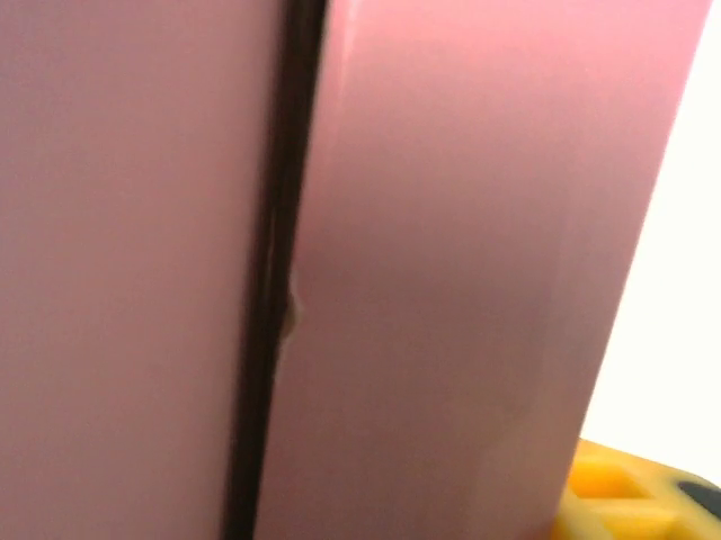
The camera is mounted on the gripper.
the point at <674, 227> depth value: 0.190m
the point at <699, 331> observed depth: 0.178m
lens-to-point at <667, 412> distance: 0.179m
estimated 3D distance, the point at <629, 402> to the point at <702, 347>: 0.036m
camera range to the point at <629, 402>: 0.188m
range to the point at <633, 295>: 0.195m
